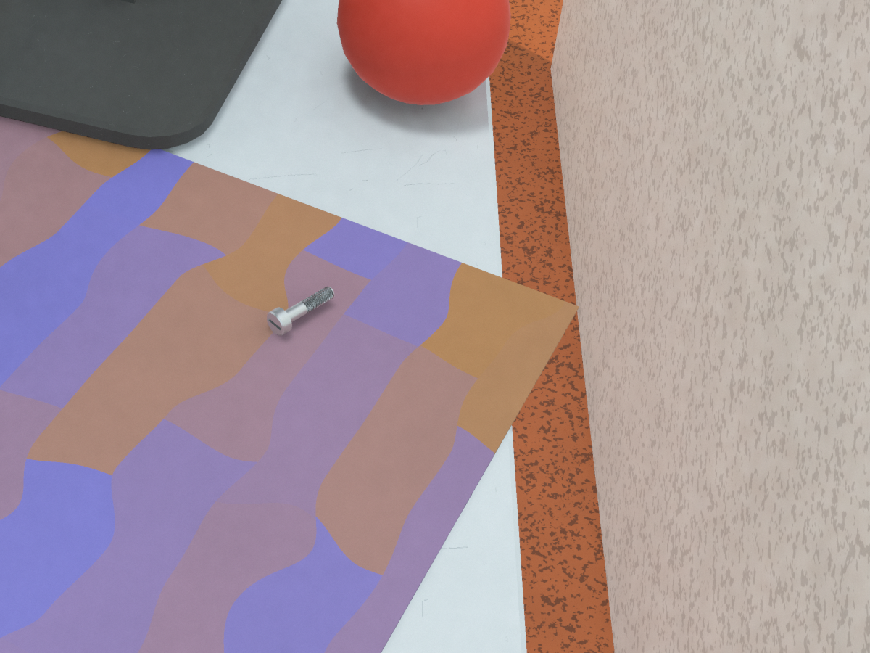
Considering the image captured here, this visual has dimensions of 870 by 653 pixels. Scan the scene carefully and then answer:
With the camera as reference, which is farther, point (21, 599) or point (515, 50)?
point (515, 50)

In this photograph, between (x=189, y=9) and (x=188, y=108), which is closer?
(x=188, y=108)

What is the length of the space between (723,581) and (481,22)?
57.7cm

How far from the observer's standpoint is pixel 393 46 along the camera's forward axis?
26.35 inches

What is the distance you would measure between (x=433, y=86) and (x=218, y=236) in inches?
4.39

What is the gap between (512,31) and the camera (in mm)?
2151

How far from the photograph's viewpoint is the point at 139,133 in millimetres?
663

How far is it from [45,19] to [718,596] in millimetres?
646

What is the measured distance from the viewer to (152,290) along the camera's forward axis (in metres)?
0.613

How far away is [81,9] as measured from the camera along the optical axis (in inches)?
28.19

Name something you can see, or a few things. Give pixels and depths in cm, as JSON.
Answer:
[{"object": "bolt", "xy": [286, 317], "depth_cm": 59.8}]

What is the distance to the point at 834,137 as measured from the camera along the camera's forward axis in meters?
0.961

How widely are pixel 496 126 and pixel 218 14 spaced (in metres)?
1.297

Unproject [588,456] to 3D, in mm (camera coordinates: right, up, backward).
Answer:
(149, -126, -1645)

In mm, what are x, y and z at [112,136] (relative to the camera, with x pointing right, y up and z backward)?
(-127, 75, -666)

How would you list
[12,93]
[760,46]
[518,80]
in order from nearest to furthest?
[12,93]
[760,46]
[518,80]

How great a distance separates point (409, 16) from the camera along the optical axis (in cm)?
66.4

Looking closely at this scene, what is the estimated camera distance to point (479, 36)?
67.4 cm
